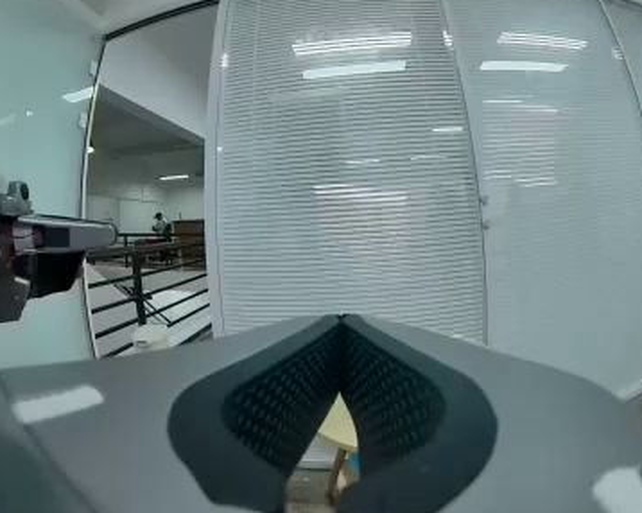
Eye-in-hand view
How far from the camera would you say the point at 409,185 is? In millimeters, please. I'd estimate 1040 mm.
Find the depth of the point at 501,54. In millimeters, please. Estimated at 862 mm.
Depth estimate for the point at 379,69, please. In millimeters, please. Estimated at 983 mm.
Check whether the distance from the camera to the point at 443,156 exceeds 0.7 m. yes
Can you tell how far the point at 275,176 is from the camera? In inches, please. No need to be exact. Roughly 44 in from the viewpoint.
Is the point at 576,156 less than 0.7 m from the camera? no
